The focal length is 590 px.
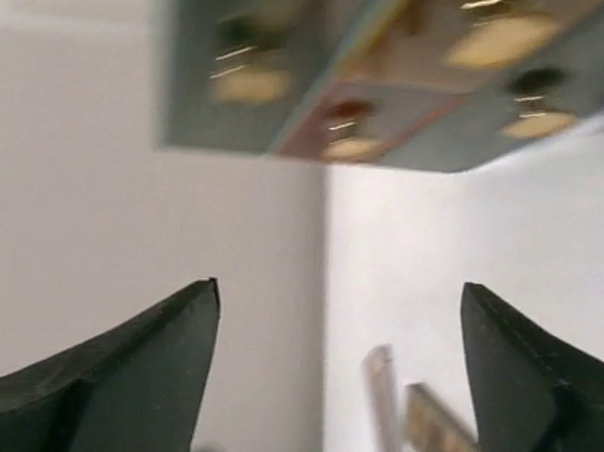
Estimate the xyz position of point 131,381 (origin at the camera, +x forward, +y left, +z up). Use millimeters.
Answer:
(97, 27, -25)

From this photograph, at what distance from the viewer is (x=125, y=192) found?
2.806 feet

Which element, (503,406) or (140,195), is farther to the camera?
(140,195)

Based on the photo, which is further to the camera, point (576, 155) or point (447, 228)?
point (447, 228)

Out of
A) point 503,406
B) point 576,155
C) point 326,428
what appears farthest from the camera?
point 326,428

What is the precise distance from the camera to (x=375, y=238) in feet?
2.180

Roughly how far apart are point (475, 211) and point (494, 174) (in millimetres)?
37

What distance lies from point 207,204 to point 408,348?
42.9 cm

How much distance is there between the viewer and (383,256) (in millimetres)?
633

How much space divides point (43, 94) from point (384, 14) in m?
0.744

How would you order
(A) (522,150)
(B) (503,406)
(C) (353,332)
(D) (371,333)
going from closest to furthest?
(B) (503,406) < (A) (522,150) < (D) (371,333) < (C) (353,332)

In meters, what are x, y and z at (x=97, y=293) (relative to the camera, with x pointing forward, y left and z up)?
(0.825, 0.276, -0.092)

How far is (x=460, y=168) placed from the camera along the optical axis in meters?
0.450

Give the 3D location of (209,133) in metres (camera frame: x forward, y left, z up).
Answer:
(0.375, 0.058, 0.059)

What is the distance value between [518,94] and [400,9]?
0.359ft

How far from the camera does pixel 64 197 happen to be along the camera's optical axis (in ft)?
2.740

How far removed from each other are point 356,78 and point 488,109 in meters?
0.087

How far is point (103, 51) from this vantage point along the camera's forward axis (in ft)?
2.887

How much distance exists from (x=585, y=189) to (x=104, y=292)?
2.206ft

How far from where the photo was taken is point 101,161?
855 mm

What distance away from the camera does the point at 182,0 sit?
22.6 cm

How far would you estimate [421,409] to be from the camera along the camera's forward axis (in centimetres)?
50.1

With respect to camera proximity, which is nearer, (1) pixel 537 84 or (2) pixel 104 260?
(1) pixel 537 84
